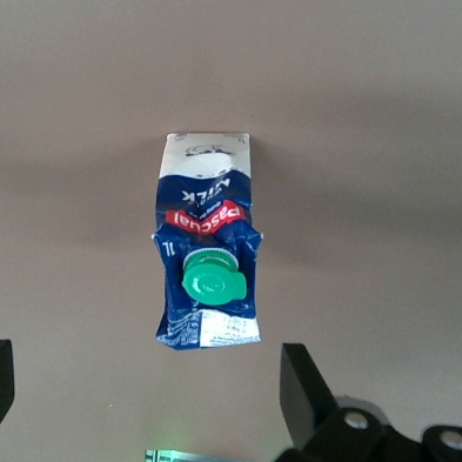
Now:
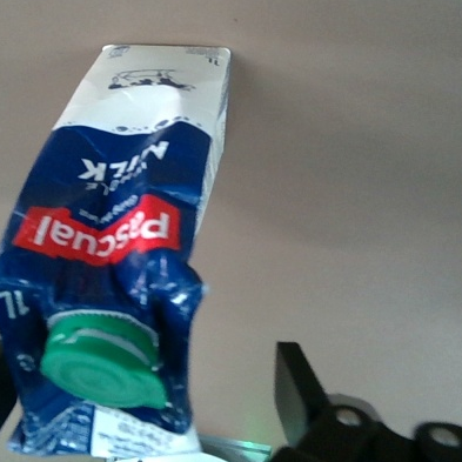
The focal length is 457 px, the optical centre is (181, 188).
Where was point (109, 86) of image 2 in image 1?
[186, 154]
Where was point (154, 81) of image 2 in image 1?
[212, 151]
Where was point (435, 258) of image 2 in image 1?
[403, 276]
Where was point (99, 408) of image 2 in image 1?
[204, 316]
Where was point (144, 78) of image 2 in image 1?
[205, 149]
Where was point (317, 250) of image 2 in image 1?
[317, 275]
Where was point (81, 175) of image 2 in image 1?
[183, 198]
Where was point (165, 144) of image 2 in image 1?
[228, 179]
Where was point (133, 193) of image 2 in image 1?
[217, 201]
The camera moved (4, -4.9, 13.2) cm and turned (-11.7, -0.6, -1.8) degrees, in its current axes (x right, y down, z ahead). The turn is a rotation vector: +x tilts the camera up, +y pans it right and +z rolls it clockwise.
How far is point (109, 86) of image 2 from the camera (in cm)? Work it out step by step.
Match in image 1: (186, 154)
Lens distortion: small
Without the rotation = (186, 154) rotated by (11.7, 0.6, 1.8) degrees = (194, 58)
Shift in x = 194 - 109 = 85 px
Pixels from centre = 194 - 181 = 13 px
Depth = (focal length * move right - pixels from centre * move ahead) / shift = (457 * 4 - 13 * 13.2) / 85 = (1828 - 171.6) / 85 = 1656.4 / 85 = 19.5 cm
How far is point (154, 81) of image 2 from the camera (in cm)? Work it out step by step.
Match in image 1: (212, 151)
Lens distortion: small
Without the rotation = (212, 151) rotated by (11.7, 0.6, 1.8) degrees = (221, 55)
Shift in x = 221 - 154 = 67 px
Pixels from centre = 221 - 181 = 40 px
Depth = (focal length * move right - pixels from centre * move ahead) / shift = (457 * 4 - 40 * 13.2) / 67 = (1828 - 528) / 67 = 1300 / 67 = 19.4 cm
